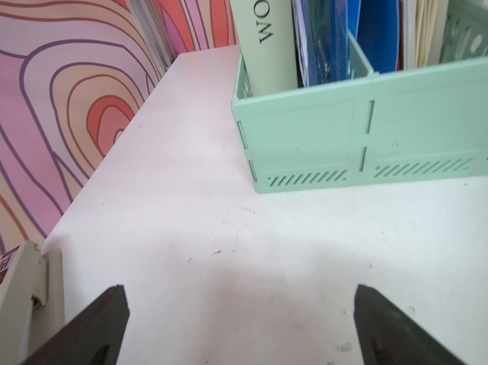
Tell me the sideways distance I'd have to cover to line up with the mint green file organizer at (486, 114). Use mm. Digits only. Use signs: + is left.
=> -143
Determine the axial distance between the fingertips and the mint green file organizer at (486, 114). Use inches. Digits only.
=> 2.9
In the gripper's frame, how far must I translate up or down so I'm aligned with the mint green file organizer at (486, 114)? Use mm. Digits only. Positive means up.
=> 49
